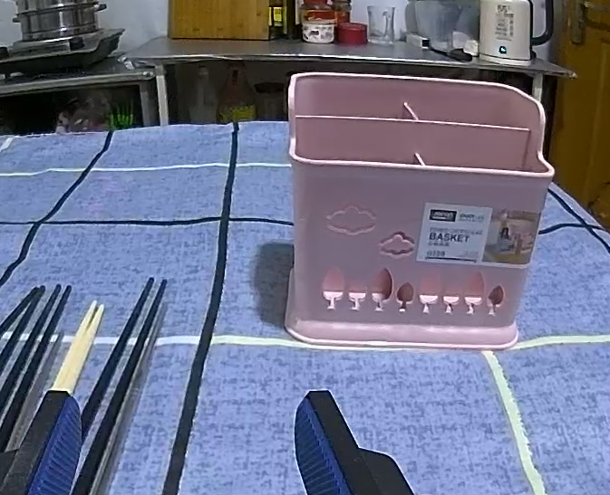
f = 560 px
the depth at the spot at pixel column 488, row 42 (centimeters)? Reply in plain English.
The distance from the camera to the spot at pixel column 488, row 42 is 135.6 cm.
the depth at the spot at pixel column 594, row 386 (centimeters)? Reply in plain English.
The distance from the camera to the spot at pixel column 594, row 386 is 28.8 cm.
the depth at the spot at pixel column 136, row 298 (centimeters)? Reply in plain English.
The distance from the camera to the spot at pixel column 136, row 298 is 36.0 cm.
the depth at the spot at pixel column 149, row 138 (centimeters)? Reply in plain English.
The distance from the camera to the spot at pixel column 149, row 138 is 67.3 cm.
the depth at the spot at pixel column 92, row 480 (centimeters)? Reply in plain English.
The distance from the camera to the spot at pixel column 92, row 480 is 22.1 cm.
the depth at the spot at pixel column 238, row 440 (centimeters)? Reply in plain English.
The distance from the camera to the spot at pixel column 238, row 440 is 25.1 cm.
